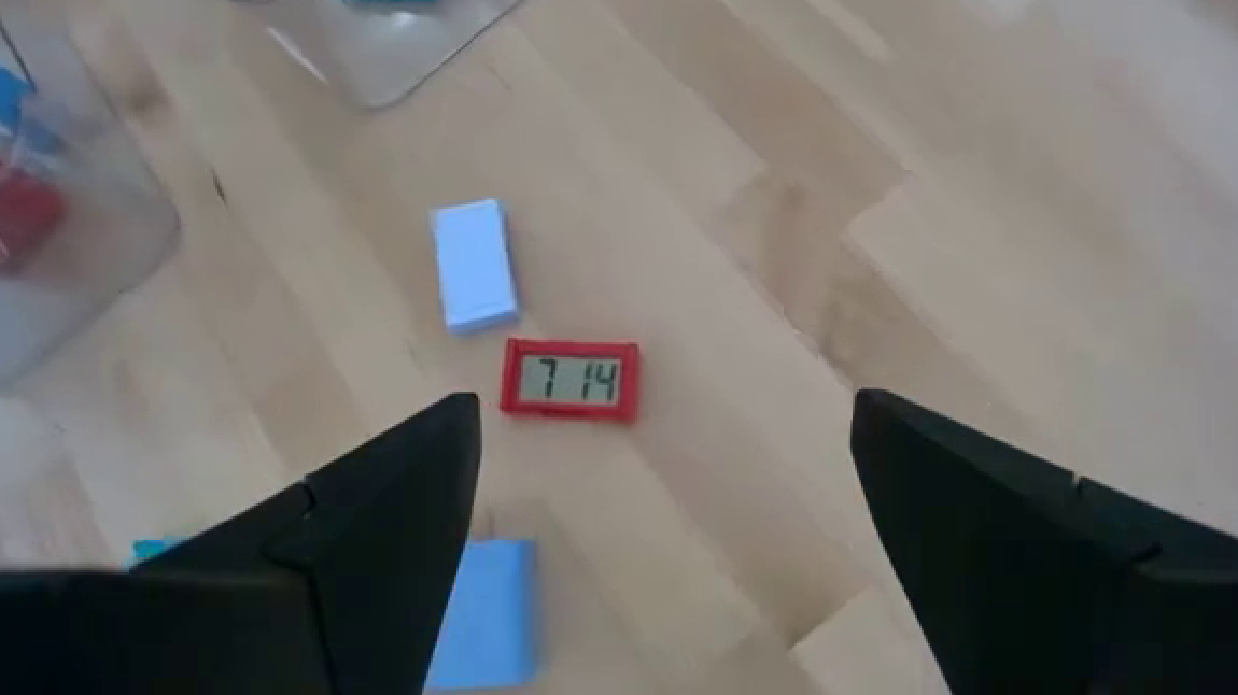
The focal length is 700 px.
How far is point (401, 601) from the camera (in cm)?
7.7
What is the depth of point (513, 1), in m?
0.41
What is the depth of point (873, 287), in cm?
32.6
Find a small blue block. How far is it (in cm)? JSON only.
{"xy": [470, 224], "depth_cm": 35.1}
